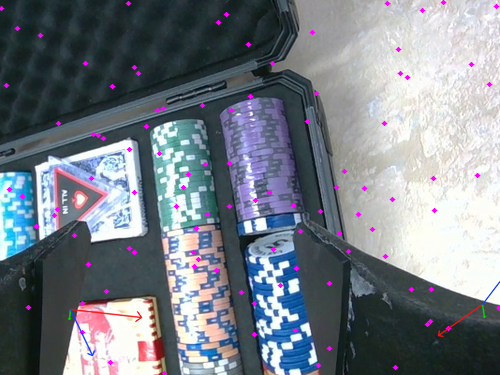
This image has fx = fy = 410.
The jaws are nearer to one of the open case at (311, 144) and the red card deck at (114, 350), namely the open case.
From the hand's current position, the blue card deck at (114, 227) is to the left.
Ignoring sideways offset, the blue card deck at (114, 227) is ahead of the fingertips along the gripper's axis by 70 millimeters.
